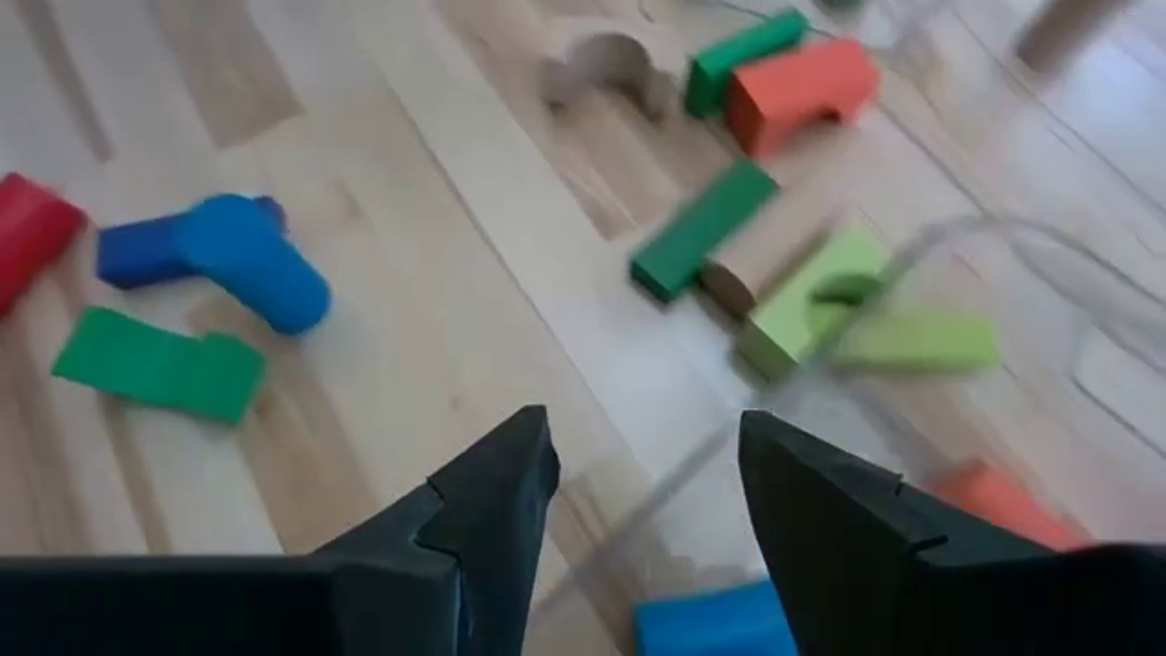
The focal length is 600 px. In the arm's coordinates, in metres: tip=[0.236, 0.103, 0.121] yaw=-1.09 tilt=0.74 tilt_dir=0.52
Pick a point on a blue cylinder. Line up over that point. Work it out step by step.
Blue cylinder: pixel (255, 265)
Where the gripper would land: (633, 503)
Offset right in the picture ~ -0.132 m
Offset up in the picture ~ 0.076 m
Picture right, in the arm's axes = (cos(yaw), sin(yaw)) = (cos(-1.09), sin(-1.09)) = (0.462, -0.887)
Picture up, in the arm's axes = (-sin(yaw), cos(yaw)) = (0.887, 0.462)
Move = offset right * picture right + offset up * picture up = -0.132 * (0.462, -0.887) + 0.076 * (0.887, 0.462) = (0.006, 0.152) m
Goal = tip + move = (0.236, 0.103) + (0.006, 0.152) = (0.242, 0.255) m
Distance to move = sqrt(0.006**2 + 0.152**2) = 0.152 m
Already lined up (within 0.02 m)? 0.152 >= 0.02, so no
